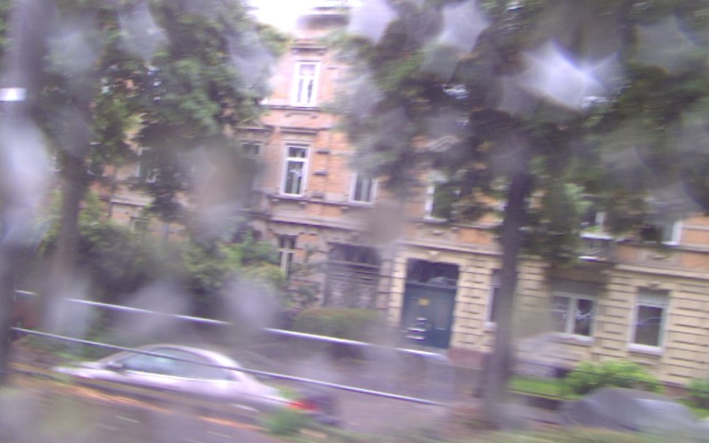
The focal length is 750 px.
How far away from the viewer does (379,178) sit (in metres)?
14.0

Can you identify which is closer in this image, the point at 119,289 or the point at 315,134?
the point at 119,289

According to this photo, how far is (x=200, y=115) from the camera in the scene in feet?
53.6

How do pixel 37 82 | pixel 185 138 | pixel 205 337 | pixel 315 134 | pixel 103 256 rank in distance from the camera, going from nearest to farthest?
pixel 37 82 < pixel 185 138 < pixel 205 337 < pixel 103 256 < pixel 315 134

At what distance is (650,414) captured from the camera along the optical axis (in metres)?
14.0

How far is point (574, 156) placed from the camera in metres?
13.7

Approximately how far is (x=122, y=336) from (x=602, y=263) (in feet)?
52.5

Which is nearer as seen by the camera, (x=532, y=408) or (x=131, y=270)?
(x=532, y=408)

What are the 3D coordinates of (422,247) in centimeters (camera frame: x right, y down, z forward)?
(259, 97, 2897)

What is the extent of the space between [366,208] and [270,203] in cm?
417

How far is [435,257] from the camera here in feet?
94.5

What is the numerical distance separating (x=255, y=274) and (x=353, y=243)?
520cm

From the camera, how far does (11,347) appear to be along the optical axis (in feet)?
23.2

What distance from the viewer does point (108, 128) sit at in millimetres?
25198

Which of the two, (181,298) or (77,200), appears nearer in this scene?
(77,200)

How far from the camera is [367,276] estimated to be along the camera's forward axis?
30022mm

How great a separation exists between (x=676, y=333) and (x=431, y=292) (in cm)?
868

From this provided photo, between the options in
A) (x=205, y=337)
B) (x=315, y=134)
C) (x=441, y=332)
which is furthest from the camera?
(x=315, y=134)

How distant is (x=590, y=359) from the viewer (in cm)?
2679

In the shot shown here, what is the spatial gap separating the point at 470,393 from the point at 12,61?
16.8 m

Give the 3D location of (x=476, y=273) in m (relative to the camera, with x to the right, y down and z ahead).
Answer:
(4.55, 1.90, 28.36)

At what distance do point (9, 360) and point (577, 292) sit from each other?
23.3 meters

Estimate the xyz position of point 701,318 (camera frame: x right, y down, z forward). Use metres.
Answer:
(11.76, 3.21, 25.82)
